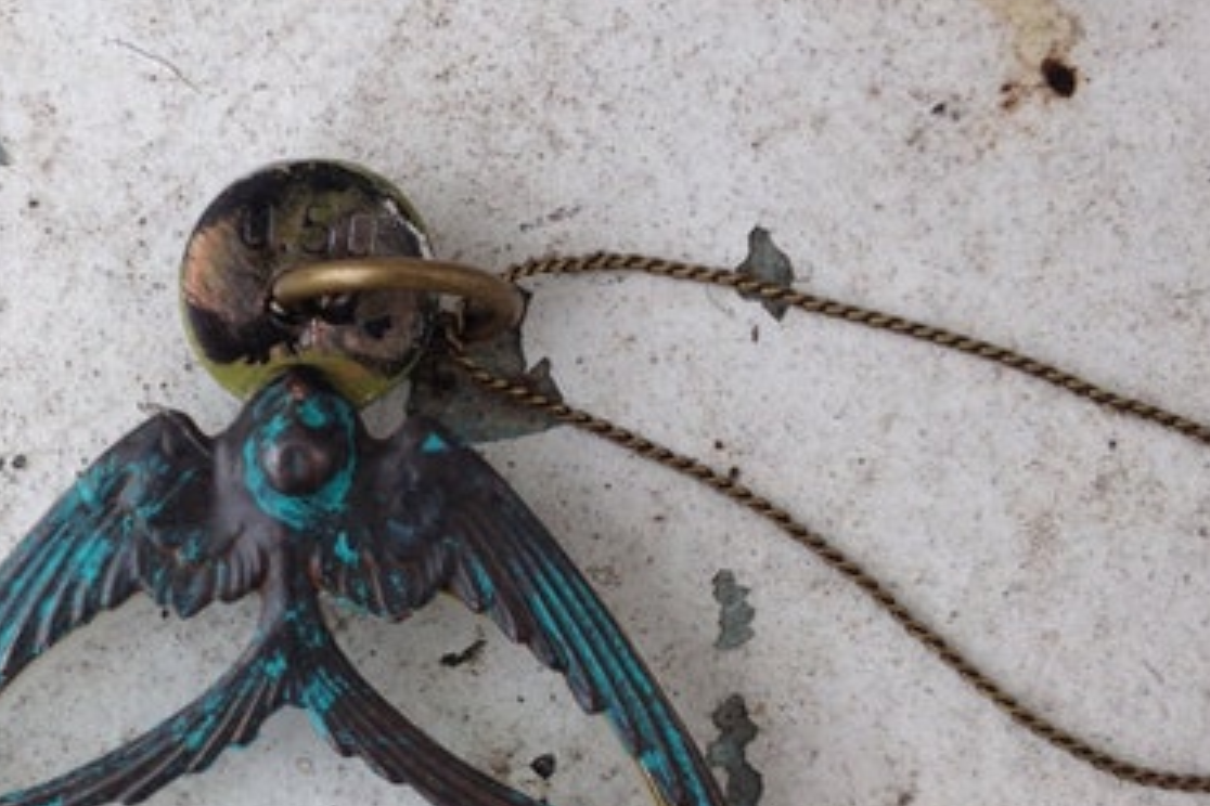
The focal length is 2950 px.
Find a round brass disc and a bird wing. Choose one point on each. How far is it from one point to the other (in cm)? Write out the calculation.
Round brass disc: at (284, 245), depth ≈ 17.6 cm
Bird wing: at (518, 593), depth ≈ 17.3 cm
Gap in the image plane ≈ 2.5 cm
Depth gap = 17.6 - 17.3 = 0.3 cm
Straight-line distance = √(gap in the image plane² + depth gap²) = √(2.5² + 0.3²) = 2.5 cm
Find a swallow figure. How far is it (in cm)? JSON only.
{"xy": [297, 560], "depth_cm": 17.3}
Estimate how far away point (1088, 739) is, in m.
0.183
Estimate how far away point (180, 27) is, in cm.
18.6
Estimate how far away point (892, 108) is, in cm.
18.3
